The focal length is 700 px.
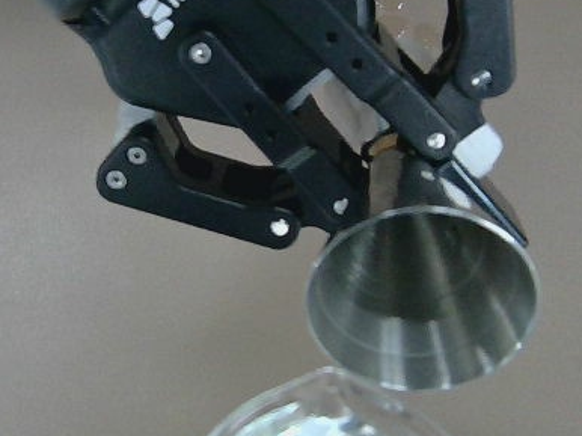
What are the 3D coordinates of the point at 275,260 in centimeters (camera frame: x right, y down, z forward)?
(-1.0, 2.6, 43.6)

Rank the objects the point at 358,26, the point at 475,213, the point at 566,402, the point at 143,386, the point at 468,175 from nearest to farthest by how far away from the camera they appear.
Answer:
the point at 475,213 < the point at 358,26 < the point at 468,175 < the point at 566,402 < the point at 143,386

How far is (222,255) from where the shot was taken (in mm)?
441

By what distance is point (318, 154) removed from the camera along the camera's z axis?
184 millimetres

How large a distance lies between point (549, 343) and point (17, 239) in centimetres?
34.3

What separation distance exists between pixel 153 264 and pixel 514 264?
12.95 inches

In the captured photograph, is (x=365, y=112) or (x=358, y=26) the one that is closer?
(x=358, y=26)

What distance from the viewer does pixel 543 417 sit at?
0.441 meters

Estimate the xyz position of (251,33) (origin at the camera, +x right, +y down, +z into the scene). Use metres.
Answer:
(-0.010, -0.046, 0.171)

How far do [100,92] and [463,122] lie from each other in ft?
0.961

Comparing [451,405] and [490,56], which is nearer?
[490,56]

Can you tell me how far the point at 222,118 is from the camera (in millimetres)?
185

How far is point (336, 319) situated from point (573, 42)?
277 mm

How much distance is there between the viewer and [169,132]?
7.89 inches

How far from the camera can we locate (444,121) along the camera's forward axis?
17.8cm

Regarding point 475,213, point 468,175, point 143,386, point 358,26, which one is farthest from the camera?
point 143,386

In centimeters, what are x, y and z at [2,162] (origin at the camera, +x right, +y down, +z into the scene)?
(-18.8, -3.6, 44.4)

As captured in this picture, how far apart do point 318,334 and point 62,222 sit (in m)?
0.336

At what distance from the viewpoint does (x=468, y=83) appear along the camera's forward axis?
6.87 inches

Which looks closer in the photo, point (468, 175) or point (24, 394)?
point (468, 175)

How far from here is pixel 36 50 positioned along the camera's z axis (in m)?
0.418

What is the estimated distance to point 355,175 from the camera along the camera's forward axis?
194 mm

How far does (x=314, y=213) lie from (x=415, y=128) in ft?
0.121
